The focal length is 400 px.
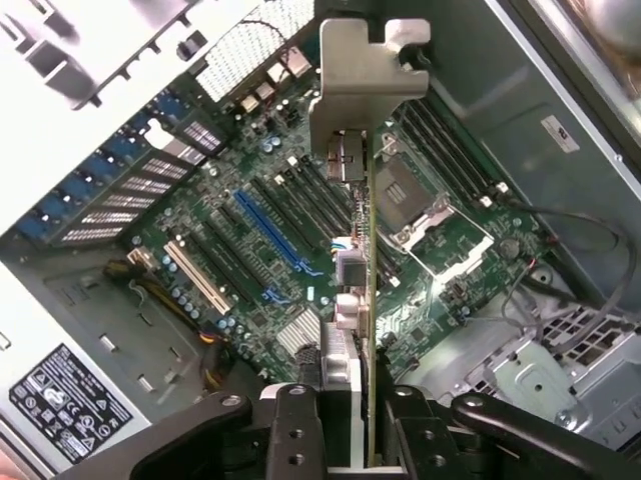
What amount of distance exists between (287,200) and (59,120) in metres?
0.246

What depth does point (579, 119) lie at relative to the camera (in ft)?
0.784

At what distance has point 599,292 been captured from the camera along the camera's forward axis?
0.390 meters

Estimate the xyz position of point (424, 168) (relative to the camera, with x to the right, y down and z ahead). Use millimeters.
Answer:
(102, -74, 382)

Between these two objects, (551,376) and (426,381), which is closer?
(551,376)

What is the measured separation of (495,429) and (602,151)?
0.233 m

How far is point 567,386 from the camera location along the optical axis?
31.9 cm

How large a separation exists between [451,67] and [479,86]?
3.2 cm

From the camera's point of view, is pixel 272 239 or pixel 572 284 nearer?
pixel 272 239

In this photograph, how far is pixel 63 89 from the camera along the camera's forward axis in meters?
0.368

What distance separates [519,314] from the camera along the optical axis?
0.401 m

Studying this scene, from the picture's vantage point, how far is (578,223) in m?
0.336

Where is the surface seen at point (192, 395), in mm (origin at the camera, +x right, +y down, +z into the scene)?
(-100, 119, 309)

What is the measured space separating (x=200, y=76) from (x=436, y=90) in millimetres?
222

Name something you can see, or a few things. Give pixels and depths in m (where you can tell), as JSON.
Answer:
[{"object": "gpu", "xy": [371, 301]}, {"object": "CPU socket", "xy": [406, 195], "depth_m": 0.383}, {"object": "bracket", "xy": [361, 70], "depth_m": 0.093}, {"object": "motherboard", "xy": [251, 260], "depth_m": 0.387}]

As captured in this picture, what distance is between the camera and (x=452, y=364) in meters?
0.395

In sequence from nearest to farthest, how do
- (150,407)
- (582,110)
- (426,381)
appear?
(582,110) → (150,407) → (426,381)

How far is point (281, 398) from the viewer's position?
10.5 centimetres
